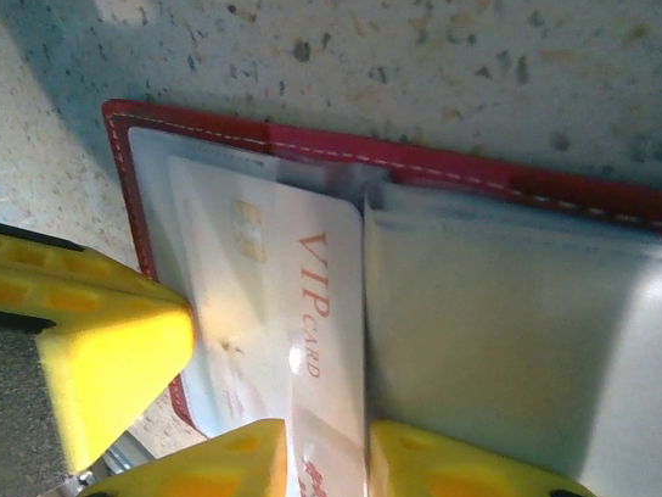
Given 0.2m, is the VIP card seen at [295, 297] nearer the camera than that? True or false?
true
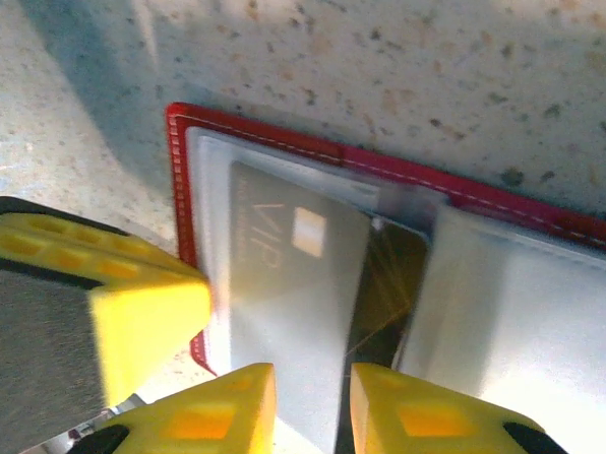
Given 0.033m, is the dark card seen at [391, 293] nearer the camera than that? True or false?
false
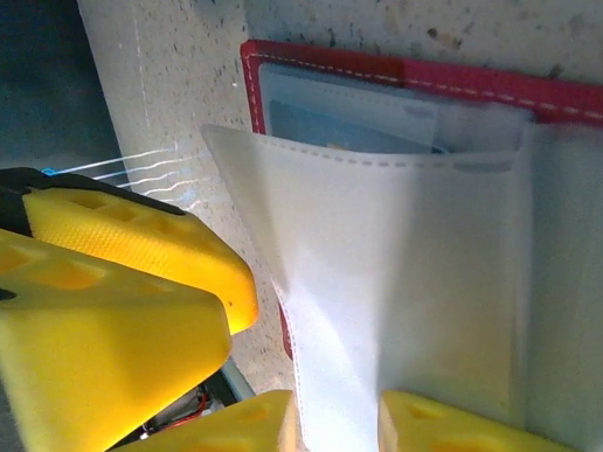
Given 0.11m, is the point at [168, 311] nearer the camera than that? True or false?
true
